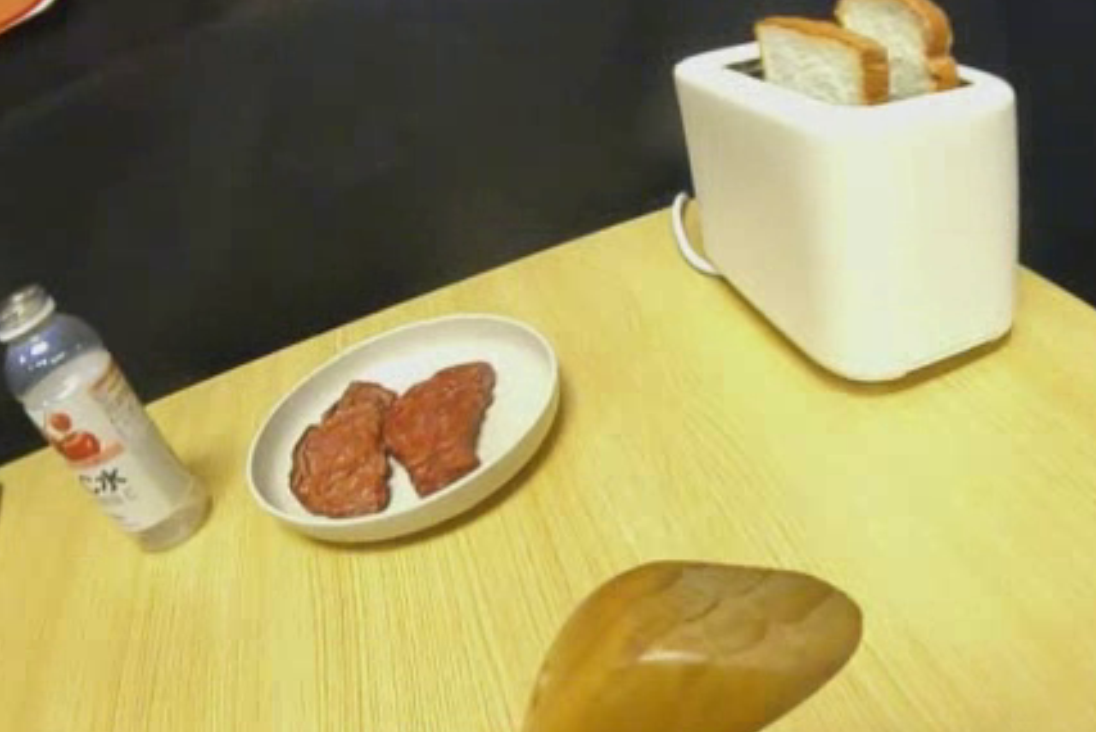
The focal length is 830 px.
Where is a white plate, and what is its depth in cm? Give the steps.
Location: (417, 350)
Endpoints: (254, 496), (556, 367)
Size in the image = sqrt((556 - 254)^2 + (496 - 367)^2) = 328 px
True size ≈ 20.7 cm
Depth = focal length * true size / size in the image = 830 * 20.7 / 328 = 52.4 cm
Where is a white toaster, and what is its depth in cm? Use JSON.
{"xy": [850, 196], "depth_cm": 33.6}
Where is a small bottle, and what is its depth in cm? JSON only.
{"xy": [75, 394], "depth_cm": 41.9}
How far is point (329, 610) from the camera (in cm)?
39.9
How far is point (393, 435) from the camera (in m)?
0.492
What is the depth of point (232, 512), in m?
0.502
